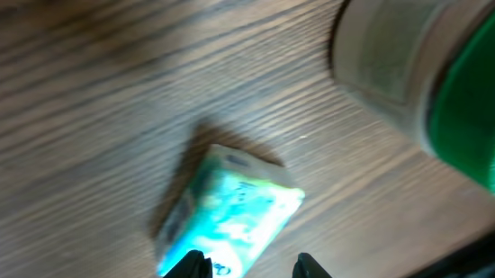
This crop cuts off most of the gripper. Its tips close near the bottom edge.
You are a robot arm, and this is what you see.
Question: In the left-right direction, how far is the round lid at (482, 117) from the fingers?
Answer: For the round lid at (482, 117): 6.3 centimetres to the right.

